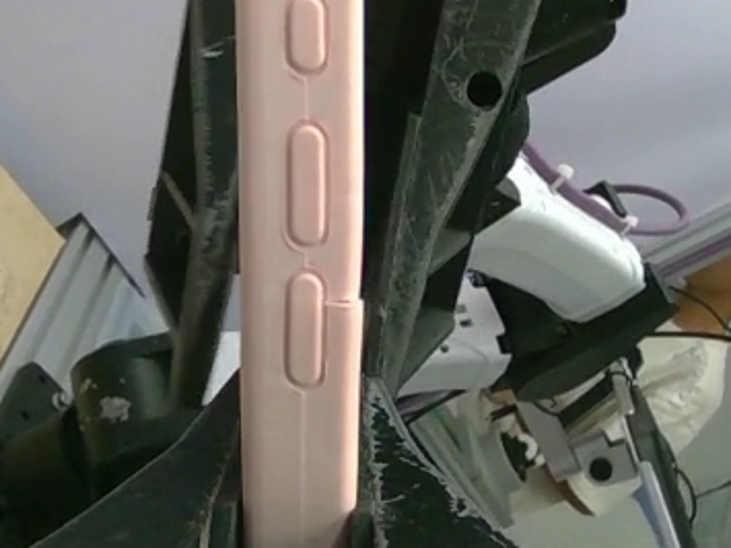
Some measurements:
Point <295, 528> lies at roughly 90 millimetres from the camera.
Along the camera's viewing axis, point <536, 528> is 3020 millimetres out.
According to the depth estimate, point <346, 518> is 91 millimetres from the camera.
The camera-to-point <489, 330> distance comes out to 556 millimetres.
